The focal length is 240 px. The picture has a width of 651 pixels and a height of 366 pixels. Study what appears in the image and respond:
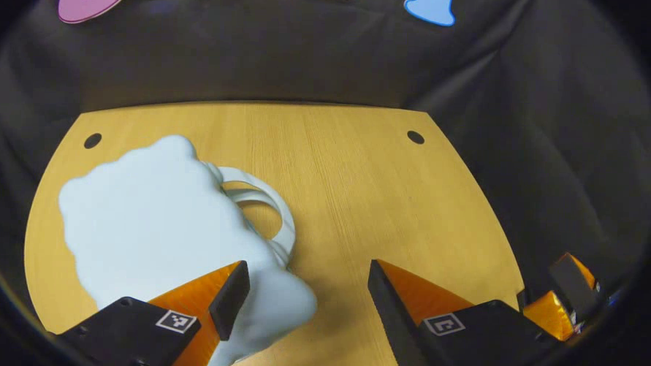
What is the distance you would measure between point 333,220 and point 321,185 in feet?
0.275

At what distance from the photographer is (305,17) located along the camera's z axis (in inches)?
14.51

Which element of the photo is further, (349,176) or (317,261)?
(349,176)

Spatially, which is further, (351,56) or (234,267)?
(351,56)

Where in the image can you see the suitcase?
(159, 233)

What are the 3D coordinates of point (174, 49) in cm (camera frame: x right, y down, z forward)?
(-32.3, -32.6, 34.8)

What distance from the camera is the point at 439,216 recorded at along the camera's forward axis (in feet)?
1.490

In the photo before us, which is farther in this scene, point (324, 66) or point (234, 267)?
point (324, 66)

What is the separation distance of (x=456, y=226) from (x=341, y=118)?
416 mm

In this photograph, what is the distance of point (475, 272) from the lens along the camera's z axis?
38.5 centimetres

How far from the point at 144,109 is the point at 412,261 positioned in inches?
29.51

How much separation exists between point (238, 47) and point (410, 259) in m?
0.592

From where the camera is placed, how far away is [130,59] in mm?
318

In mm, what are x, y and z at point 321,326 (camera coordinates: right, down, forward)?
(-2, 233, 277)

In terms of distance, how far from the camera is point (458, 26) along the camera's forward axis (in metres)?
0.424

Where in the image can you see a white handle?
(265, 207)

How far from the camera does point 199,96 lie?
0.493m

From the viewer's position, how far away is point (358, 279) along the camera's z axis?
13.31 inches

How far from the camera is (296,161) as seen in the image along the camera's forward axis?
18.49 inches
